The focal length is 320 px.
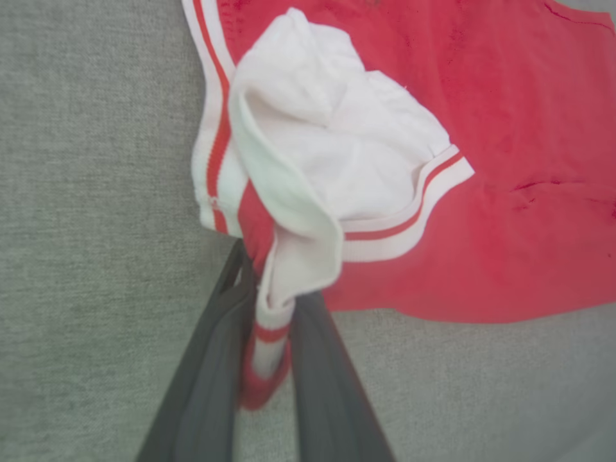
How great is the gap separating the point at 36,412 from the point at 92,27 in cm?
14.9

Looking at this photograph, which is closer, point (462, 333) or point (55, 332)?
point (55, 332)

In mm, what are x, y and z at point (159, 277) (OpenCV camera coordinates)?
(-58, 18, 119)

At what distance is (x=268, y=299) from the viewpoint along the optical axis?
0.075m

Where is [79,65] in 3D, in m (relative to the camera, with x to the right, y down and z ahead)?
(-0.090, -0.065, 0.112)

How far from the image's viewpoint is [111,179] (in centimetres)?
11.4

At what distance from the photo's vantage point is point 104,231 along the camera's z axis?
112 mm

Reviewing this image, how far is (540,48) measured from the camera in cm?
23.3

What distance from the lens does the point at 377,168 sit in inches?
4.58

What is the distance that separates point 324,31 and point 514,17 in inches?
7.33

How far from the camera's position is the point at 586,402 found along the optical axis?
24.8 cm

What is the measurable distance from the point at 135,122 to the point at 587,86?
0.331 m

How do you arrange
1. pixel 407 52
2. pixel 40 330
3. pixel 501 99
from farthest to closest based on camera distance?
pixel 501 99 > pixel 407 52 > pixel 40 330

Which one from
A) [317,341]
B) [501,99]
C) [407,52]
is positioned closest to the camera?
[317,341]

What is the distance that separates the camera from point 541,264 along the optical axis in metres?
0.208

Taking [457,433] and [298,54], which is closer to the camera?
[298,54]

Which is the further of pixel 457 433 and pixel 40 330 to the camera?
pixel 457 433

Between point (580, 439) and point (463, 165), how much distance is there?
9.83 inches

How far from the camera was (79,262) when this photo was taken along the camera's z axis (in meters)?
0.108

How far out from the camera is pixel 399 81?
0.550 ft

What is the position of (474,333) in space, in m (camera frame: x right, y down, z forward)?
(0.095, 0.058, 0.188)

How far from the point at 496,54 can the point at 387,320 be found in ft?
0.595

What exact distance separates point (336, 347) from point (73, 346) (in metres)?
0.100
